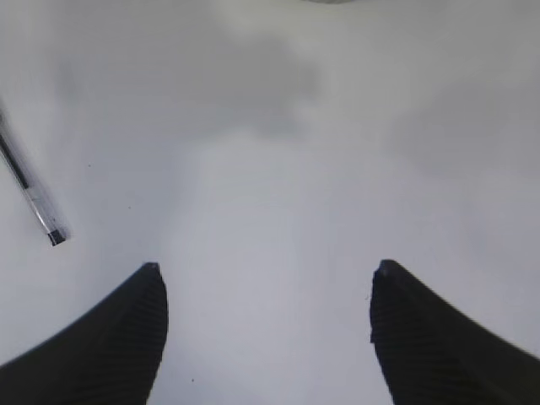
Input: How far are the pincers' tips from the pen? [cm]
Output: 20.9
